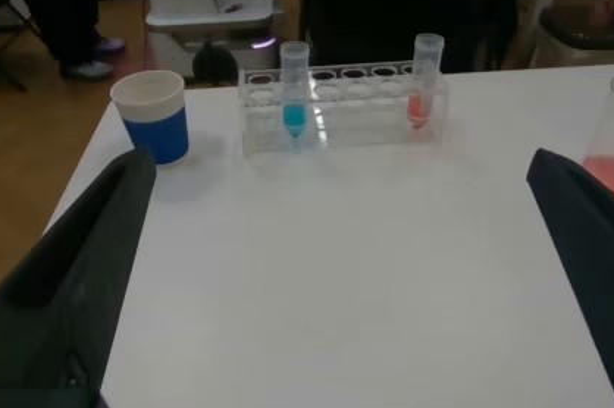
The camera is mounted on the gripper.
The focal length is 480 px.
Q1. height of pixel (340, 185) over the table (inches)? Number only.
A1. 0.0

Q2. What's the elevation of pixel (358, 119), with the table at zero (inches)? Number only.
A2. 0.7

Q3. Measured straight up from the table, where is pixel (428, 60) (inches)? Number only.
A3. 4.0

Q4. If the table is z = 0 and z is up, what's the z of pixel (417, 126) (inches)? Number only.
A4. 0.7

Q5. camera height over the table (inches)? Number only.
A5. 13.0

